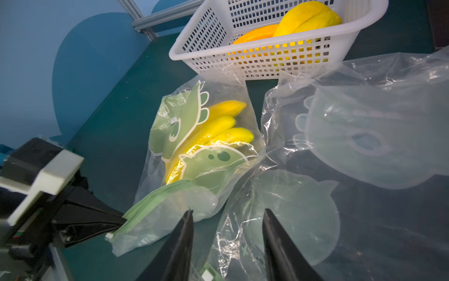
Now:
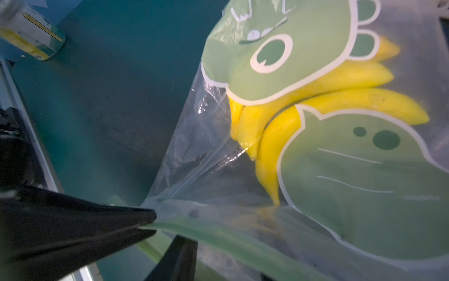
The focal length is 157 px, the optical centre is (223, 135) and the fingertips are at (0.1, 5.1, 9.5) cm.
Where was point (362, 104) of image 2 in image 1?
[211, 143]
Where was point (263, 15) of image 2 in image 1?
[176, 108]
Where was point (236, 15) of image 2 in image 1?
[161, 114]
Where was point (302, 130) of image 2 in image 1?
[185, 166]
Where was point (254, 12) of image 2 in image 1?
[170, 109]
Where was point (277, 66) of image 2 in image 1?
[176, 136]
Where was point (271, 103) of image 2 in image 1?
[173, 155]
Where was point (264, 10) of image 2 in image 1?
[176, 106]
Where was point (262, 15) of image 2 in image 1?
[175, 109]
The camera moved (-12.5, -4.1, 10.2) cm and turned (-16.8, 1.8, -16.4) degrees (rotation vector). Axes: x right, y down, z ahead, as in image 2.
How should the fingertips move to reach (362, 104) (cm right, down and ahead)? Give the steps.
In image 1: (211, 143)
Lens distortion: small
Without the rotation = (211, 143) rotated by (16.8, -1.8, 16.4) degrees = (211, 92)
Disparity in x = 211 - 362 = -151 px
Pixels from centre = 211 - 223 = -12 px
Depth = (focal length × move right - pixels from centre × move ahead) / disparity = (157 × (-12.5) - (-12) × 10.2) / (-151) = (-1962.5 - (-122.4)) / (-151) = -1840.1 / (-151) = 12.2 cm
Right of the camera ≈ 10.8 cm
Down from the camera ≈ -2.2 cm
From the fingertips = (right, down, depth) - fingertips = (10.8, -2.2, 12.2) - (0.1, 5.1, 9.5) = (10.7, -7.3, 2.7) cm
Between the fingers? no
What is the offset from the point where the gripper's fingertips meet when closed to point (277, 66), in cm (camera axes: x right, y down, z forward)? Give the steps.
In image 1: (176, 136)
Lens distortion: small
Without the rotation = (176, 136) rotated by (16.8, -1.8, 16.4) degrees = (176, 74)
Disparity in x = 176 - 277 = -101 px
Pixels from centre = 176 - 223 = -47 px
Depth = (focal length × move right - pixels from centre × move ahead) / disparity = (157 × (-12.5) - (-47) × 10.2) / (-101) = (-1962.5 - (-479.4)) / (-101) = -1483.1 / (-101) = 14.7 cm
Right of the camera ≈ 5.0 cm
Down from the camera ≈ -6.0 cm
From the fingertips = (right, down, depth) - fingertips = (5.0, -6.0, 14.7) - (0.1, 5.1, 9.5) = (4.9, -11.1, 5.2) cm
Between the fingers? no
